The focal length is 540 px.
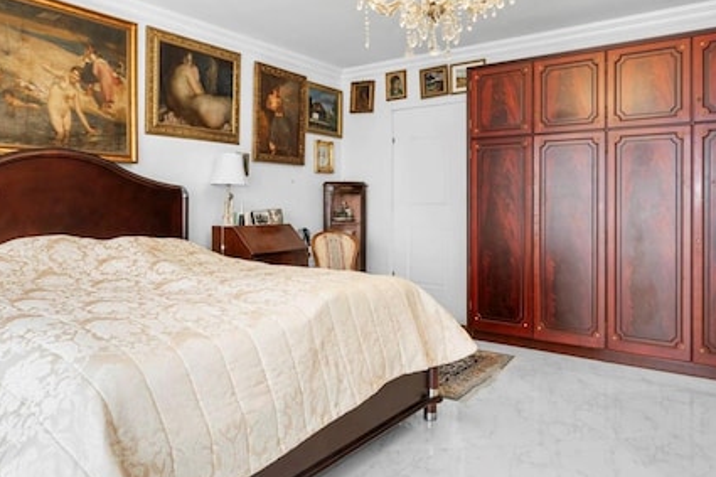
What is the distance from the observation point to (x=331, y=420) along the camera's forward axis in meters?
2.11

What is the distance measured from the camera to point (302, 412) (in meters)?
1.97

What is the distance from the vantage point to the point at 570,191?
4.06 metres

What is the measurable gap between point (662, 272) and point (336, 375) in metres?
2.67

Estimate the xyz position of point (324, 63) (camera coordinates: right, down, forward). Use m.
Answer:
(-0.36, -1.85, 5.48)

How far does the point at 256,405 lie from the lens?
1772 millimetres

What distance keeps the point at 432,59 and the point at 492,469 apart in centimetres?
386

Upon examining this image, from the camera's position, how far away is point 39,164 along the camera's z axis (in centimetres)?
307

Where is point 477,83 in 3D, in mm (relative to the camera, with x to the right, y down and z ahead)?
(969, -1280, 4389)

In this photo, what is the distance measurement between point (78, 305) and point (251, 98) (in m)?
3.10

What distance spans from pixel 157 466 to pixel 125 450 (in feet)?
0.39

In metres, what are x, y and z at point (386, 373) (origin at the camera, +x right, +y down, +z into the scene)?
(0.12, 0.60, 2.48)

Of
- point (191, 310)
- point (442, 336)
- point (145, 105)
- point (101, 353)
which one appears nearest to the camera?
point (101, 353)

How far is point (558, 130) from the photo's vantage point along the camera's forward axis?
406 cm

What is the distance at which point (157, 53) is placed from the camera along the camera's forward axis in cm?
383

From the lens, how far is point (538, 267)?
4178mm

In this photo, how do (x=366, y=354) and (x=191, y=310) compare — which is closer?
(x=191, y=310)

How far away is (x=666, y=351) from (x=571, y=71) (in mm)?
2026

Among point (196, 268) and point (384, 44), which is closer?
point (196, 268)

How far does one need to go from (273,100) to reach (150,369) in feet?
12.6

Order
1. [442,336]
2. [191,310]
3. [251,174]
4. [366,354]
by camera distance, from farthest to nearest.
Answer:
[251,174] → [442,336] → [366,354] → [191,310]

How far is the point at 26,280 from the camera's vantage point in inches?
101

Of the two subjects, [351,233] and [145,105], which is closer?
[145,105]
